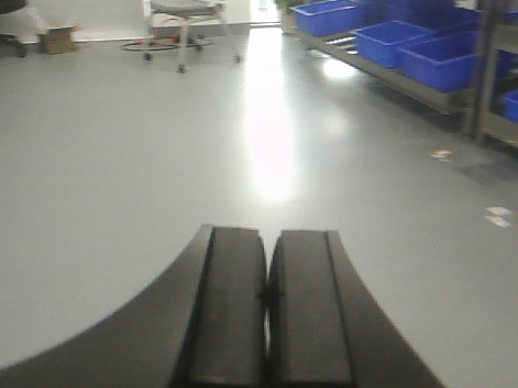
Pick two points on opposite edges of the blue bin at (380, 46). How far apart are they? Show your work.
Physical size ~ 36.9 cm
Edges: (358, 50), (422, 40)
Apparent size = sqrt((422 - 358)**2 + (50 - 40)**2) = 65 px
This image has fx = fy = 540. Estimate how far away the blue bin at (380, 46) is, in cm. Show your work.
Distance from the camera = focal length * physical size / apparent size = 540 * 36.9 / 65 = 306.6 cm
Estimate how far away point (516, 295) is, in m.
1.510
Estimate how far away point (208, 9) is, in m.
3.658
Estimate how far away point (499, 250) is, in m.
1.710
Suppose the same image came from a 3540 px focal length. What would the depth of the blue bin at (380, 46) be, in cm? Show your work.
Distance from the camera = focal length * physical size / apparent size = 3540 * 36.9 / 65 = 2009.6 cm
